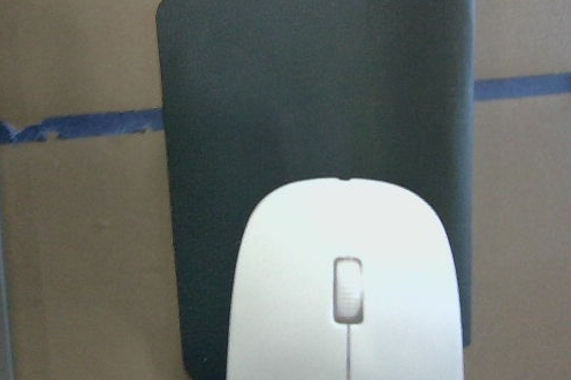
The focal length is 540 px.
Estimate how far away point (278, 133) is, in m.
0.23
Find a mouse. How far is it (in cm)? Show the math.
Position in the image: (343, 334)
Edges: (231, 302), (458, 302)
Apparent size = 458 − 231 = 227 px
True size ≈ 5.4 cm
Distance = focal length × true size ÷ apparent size = 540 × 5.4 ÷ 227 = 12.8 cm
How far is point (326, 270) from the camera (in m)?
0.13
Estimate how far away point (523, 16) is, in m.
0.26
